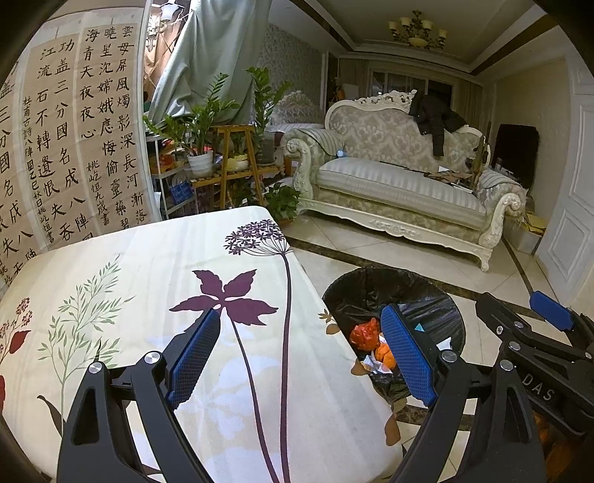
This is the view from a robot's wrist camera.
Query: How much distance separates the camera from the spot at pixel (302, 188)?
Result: about 168.3 cm
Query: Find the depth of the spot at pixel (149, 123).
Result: about 75.9 cm
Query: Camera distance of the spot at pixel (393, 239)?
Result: about 161.7 cm
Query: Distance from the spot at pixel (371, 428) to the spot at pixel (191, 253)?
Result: about 35.5 cm
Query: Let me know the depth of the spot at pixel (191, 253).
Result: about 35.4 cm
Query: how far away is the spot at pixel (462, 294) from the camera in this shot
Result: about 112.9 cm
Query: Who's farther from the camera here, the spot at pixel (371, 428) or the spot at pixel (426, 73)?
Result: the spot at pixel (426, 73)
